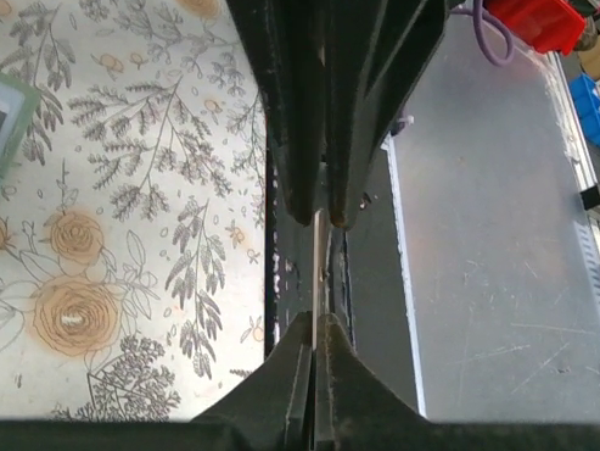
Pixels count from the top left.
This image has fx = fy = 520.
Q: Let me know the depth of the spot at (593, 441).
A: 1.2 in
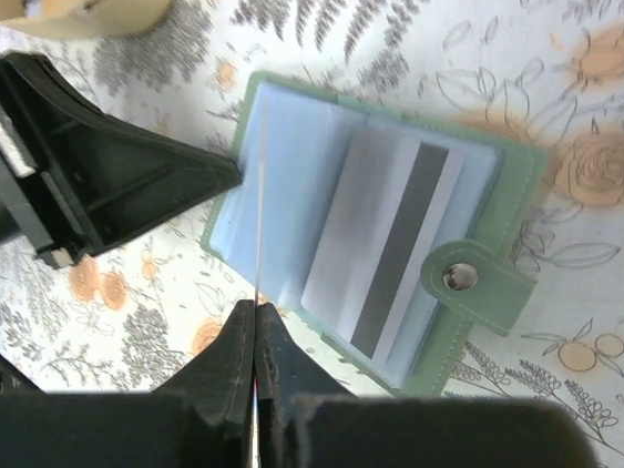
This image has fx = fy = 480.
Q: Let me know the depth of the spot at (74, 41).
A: 14.2 in
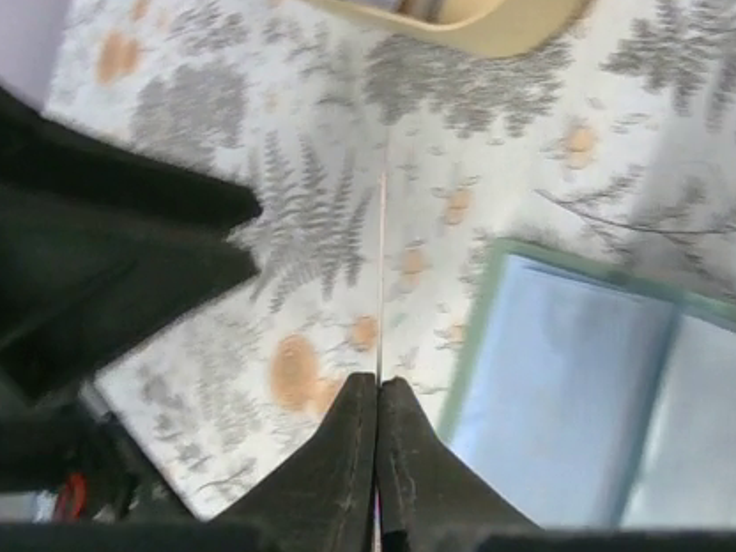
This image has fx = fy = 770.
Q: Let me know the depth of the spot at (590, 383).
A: 10.5 in
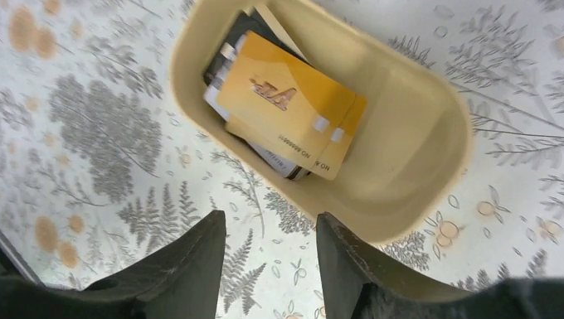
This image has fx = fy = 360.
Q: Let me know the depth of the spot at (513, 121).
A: 8.0 in
